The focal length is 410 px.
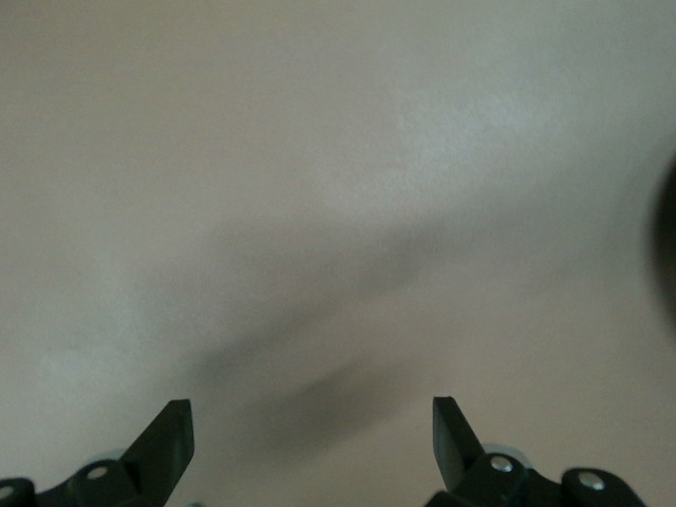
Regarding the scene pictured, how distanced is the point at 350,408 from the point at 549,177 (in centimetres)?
18.9

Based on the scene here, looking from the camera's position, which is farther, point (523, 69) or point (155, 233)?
point (155, 233)

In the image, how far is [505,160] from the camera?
244 mm

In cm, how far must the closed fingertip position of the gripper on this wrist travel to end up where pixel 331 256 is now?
10.9

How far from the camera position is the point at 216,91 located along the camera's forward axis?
249mm

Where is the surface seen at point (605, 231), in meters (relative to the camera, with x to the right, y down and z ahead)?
(0.160, -0.014, 0.245)

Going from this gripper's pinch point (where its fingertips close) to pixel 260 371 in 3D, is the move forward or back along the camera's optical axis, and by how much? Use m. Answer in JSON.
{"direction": "forward", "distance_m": 0.101}

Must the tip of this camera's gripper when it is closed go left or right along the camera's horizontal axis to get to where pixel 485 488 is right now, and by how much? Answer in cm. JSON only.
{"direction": "right", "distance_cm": 4.5}

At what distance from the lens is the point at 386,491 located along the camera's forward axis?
26.9 cm

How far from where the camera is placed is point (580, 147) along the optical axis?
24.1cm

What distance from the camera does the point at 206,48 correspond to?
24.7cm

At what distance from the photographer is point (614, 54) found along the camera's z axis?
0.23 meters

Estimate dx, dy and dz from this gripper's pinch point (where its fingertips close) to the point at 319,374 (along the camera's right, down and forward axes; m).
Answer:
(-0.003, 0.017, 0.100)

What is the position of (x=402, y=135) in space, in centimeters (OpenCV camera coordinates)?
(3.8, -7.2, 24.6)

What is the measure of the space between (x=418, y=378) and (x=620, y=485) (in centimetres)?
16.8

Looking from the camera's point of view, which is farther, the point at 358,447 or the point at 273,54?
the point at 358,447

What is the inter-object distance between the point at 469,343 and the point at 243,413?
154 millimetres

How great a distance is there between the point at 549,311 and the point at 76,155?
31.3 centimetres

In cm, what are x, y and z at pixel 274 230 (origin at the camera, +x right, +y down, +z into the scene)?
(-4.1, -1.5, 25.6)

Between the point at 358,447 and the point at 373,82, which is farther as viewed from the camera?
the point at 358,447

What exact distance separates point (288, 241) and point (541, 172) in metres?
0.16

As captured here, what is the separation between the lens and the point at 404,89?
243 mm

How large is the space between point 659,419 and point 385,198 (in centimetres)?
22.2

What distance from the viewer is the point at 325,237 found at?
25.4 cm

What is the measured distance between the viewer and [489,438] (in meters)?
0.26
